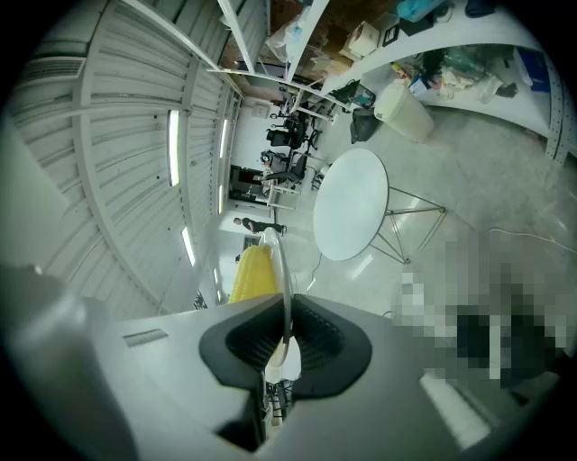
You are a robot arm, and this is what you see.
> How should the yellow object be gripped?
Gently but firmly, with both jaws
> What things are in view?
A round white table, black office chairs, bins, cluttered shelves, a yellow object, a person, ceiling lights and a black gripper.
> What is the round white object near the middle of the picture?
A round table
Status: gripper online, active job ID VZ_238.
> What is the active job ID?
VZ_238
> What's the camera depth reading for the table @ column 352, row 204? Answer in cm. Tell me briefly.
That's 49 cm.
